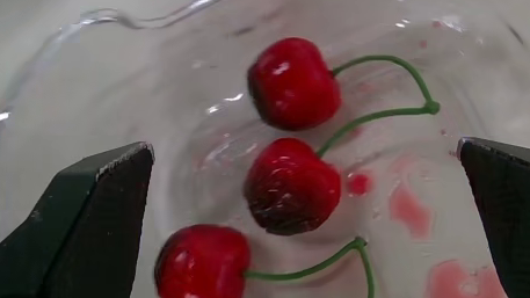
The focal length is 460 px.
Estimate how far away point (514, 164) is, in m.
0.080
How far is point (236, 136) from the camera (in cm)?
17.1
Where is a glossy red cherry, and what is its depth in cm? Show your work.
Location: (295, 91)
Endpoints: (272, 45), (312, 126)
Apparent span = √((312 − 272)² + (126 − 45)²) = 90 px
Real span ≈ 3.0 cm
Distance = focal length × real span / apparent span = 460 × 3.0 / 90 = 15.3 cm
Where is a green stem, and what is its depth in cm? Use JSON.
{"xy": [360, 244], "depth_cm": 15.3}
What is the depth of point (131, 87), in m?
0.187
